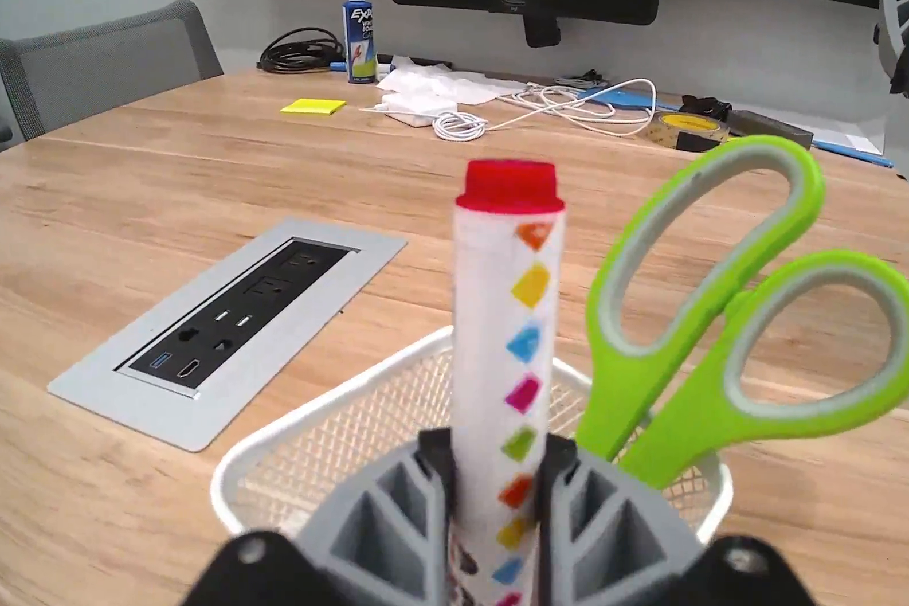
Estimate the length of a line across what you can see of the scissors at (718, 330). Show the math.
Physical span ≈ 6.7 cm
Endpoints: (631, 219), (801, 437)
Span in the image = √((801 − 631)² + (437 − 219)²) = 276 px
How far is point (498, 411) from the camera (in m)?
0.095
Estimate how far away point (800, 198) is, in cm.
12.6
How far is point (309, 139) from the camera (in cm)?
69.1
